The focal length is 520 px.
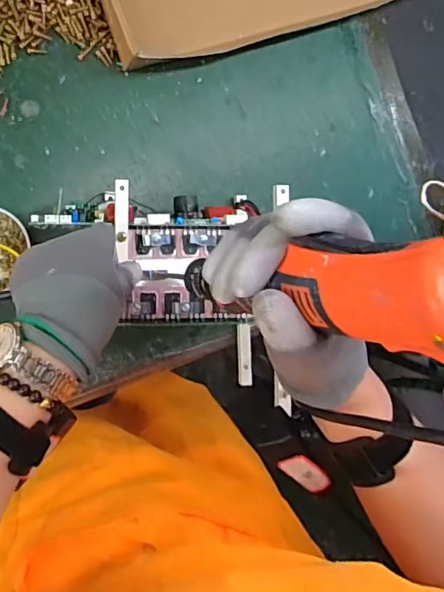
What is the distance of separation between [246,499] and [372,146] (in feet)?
1.412

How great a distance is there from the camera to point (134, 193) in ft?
1.930

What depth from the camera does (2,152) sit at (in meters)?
0.538

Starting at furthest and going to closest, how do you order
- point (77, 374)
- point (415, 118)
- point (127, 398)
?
point (127, 398)
point (415, 118)
point (77, 374)

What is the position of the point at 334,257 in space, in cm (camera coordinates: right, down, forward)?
(5.1, -2.1, 25.8)

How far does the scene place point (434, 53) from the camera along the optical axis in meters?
0.681

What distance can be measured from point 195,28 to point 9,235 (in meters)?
0.329

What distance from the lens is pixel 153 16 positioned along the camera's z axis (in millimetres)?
557

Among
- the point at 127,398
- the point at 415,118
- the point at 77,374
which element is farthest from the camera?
the point at 127,398

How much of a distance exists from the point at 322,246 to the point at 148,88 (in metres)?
0.405

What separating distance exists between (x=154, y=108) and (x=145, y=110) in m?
0.012

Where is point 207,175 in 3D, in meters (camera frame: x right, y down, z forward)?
(-0.019, -0.149, 0.614)

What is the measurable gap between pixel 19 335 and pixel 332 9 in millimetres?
539

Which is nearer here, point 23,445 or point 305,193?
point 23,445

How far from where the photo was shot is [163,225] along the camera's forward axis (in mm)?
485

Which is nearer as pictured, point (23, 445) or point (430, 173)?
point (23, 445)

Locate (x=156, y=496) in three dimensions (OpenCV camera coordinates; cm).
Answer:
(-6.2, 17.0, 48.5)

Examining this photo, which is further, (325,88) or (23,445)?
(325,88)

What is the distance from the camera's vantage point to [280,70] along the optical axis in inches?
24.50

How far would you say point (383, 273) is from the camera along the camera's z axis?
228 millimetres

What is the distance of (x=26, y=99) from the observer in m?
0.536

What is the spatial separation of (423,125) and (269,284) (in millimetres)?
497

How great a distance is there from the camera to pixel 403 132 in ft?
2.216
